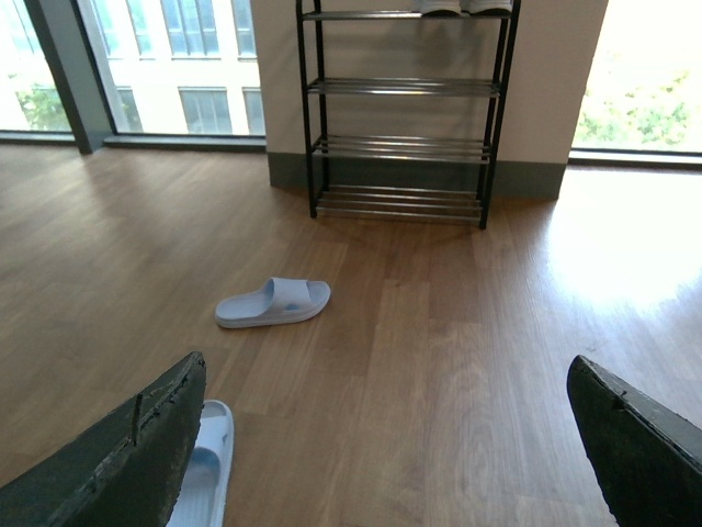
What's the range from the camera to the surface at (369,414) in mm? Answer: approximately 705 mm
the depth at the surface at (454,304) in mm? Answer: approximately 949 mm
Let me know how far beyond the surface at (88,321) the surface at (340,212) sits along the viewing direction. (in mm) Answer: approximately 450 mm
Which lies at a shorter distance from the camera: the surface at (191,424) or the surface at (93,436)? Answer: the surface at (93,436)
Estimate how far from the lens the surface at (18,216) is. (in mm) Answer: approximately 1288 mm
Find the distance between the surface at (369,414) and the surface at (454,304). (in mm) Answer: approximately 350 mm
